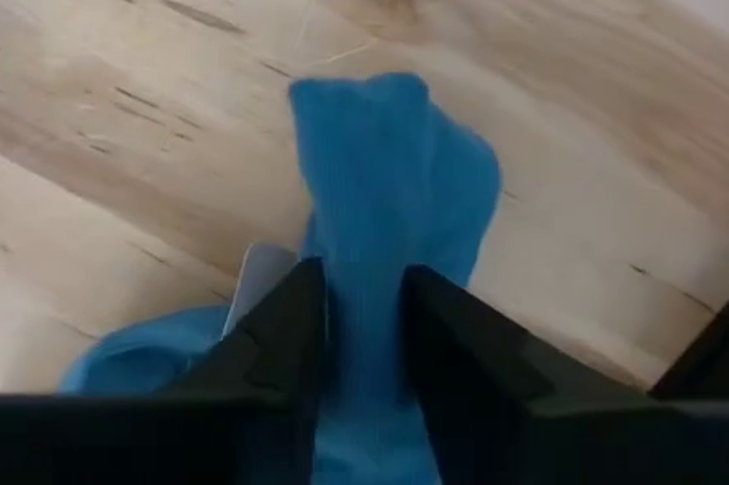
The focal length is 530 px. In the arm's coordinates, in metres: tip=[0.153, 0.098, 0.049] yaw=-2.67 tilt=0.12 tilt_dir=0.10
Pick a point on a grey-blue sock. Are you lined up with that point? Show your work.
Grey-blue sock: pixel (390, 174)
Where the gripper would land: (368, 283)
Offset right in the picture ≈ 0.004 m
Offset up in the picture ≈ 0.023 m
Picture right, in the arm's axes = (cos(yaw), sin(yaw)) = (cos(-2.67), sin(-2.67)) = (-0.891, -0.454)
Picture up, in the arm's axes = (-sin(yaw), cos(yaw)) = (0.454, -0.891)
Move = offset right × picture right + offset up × picture up = 0.004 × (-0.891, -0.454) + 0.023 × (0.454, -0.891) = (0.007, -0.022) m
Target = tip + move = (0.153, 0.098) + (0.007, -0.022) = (0.160, 0.076) m
Distance to move = √(0.007² + (-0.022)²) = 0.023 m
Lined up (within 0.02 m)? 0.023 ≥ 0.02, so no
